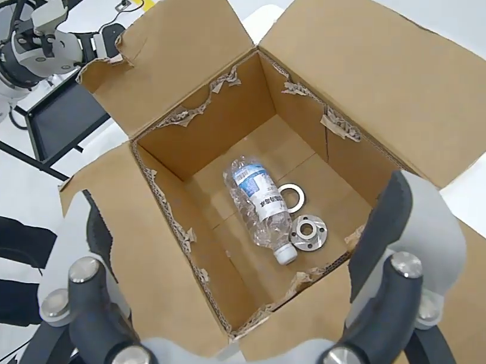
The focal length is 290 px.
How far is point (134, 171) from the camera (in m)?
0.371
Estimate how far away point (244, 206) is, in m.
0.450
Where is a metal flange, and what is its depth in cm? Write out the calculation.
Position in the image: (309, 233)
Edges: (292, 229), (326, 237)
Apparent size = √((326 − 292)² + (237 − 229)²) = 35 px
True size ≈ 5.2 cm
Distance from the camera = focal length × true size ÷ apparent size = 290 × 5.2 ÷ 35 = 43.1 cm
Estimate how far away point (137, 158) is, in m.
0.390
